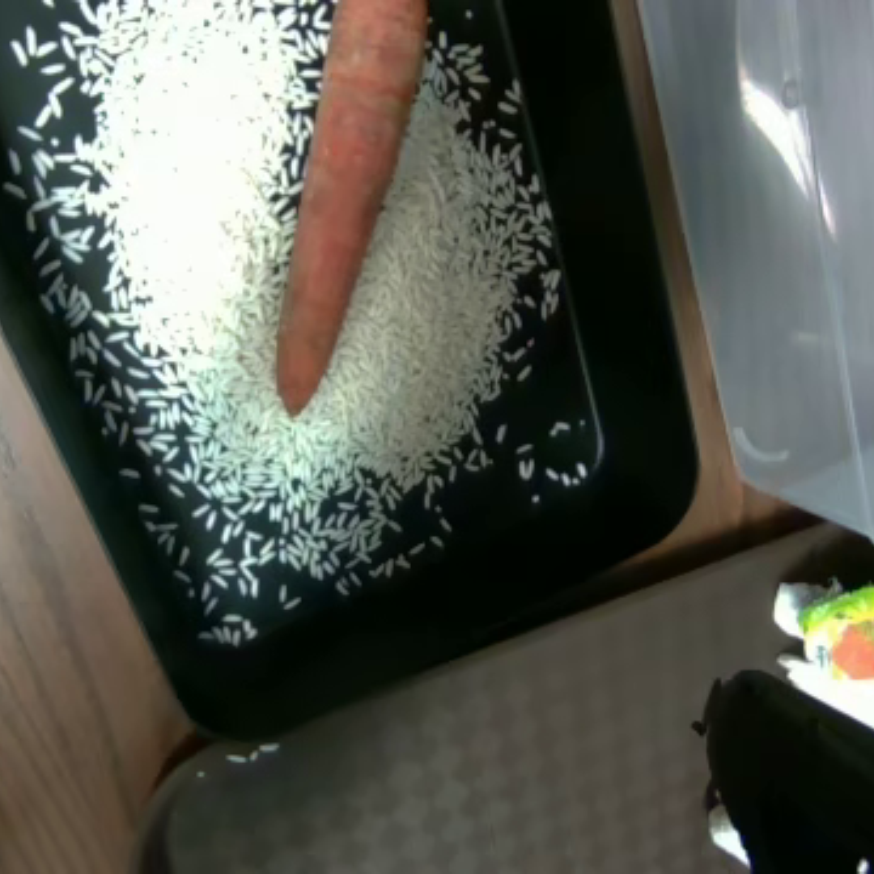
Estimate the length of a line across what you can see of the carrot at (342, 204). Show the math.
Physical size ≈ 2.3 cm
Edges: (301, 197), (377, 210)
Size in pixels = √((377 - 301)² + (210 - 197)²) = 77 px
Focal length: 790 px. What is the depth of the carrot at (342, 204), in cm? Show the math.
Distance = focal length · physical size / size in pixels = 790 · 2.3 / 77 = 23.6 cm
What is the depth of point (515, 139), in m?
0.261
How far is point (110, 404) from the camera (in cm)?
24.3
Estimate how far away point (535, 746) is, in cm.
32.8
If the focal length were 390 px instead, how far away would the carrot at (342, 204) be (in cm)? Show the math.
Distance = focal length · physical size / size in pixels = 390 · 2.3 / 77 = 11.6 cm
